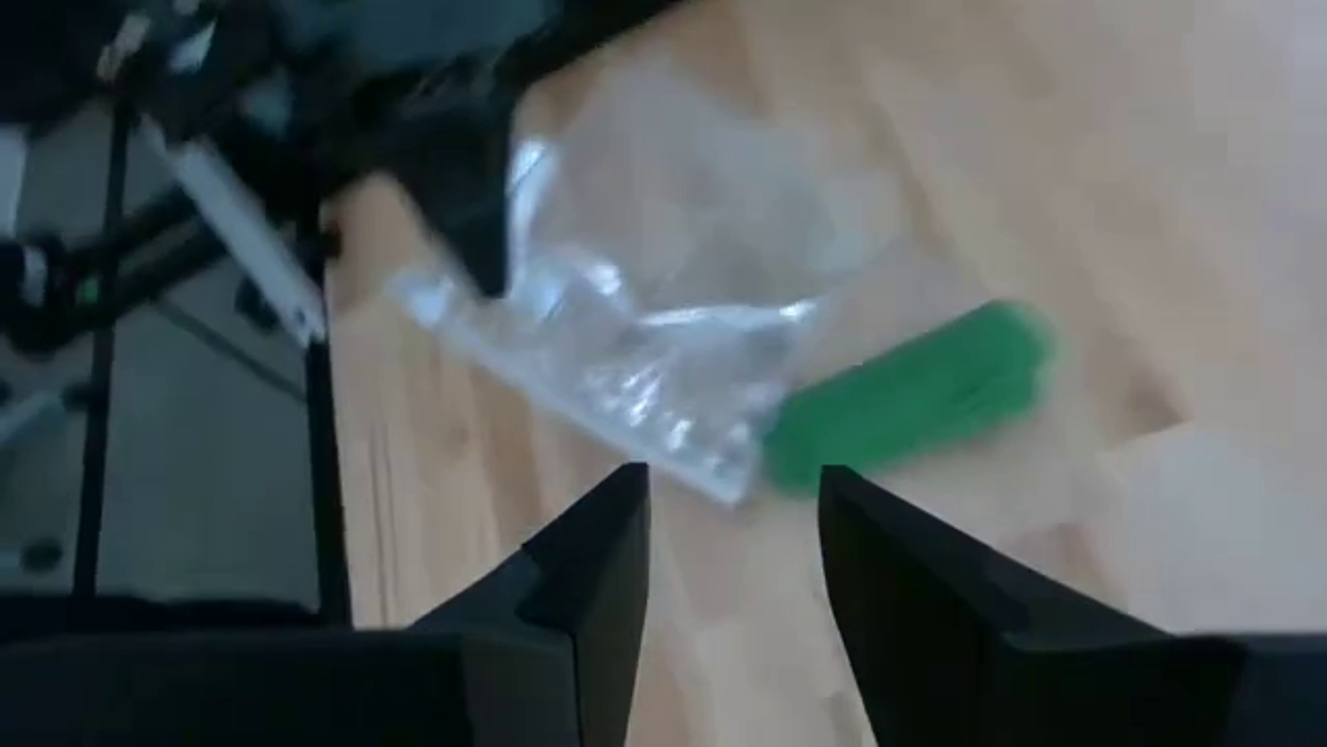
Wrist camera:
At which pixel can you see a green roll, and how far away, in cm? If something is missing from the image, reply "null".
(909, 395), 28.8 cm
